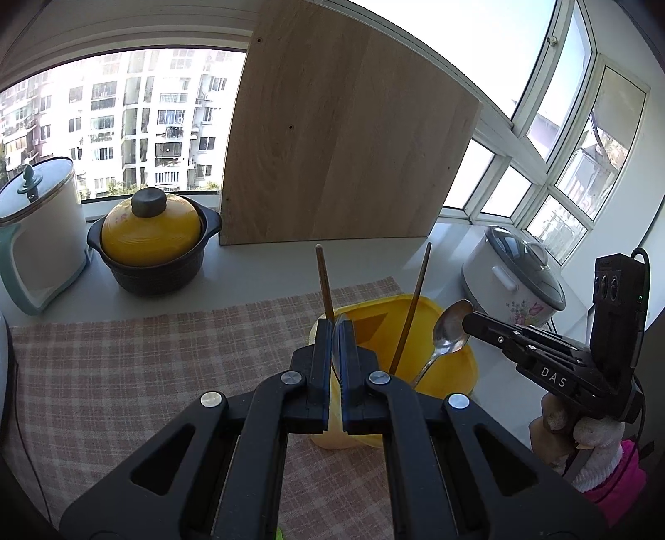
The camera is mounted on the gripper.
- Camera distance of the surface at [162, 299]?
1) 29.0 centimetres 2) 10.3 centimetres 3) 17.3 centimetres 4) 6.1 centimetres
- 1
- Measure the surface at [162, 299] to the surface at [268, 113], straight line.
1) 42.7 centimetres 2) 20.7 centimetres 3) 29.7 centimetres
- 3
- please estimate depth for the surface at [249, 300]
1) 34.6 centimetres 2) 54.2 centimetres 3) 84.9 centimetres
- 1
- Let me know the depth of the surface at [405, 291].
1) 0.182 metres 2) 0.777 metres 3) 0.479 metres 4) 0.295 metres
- 3
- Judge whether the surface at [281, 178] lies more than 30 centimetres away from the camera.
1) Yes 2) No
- 1
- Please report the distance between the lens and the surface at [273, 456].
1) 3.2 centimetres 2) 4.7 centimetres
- 2
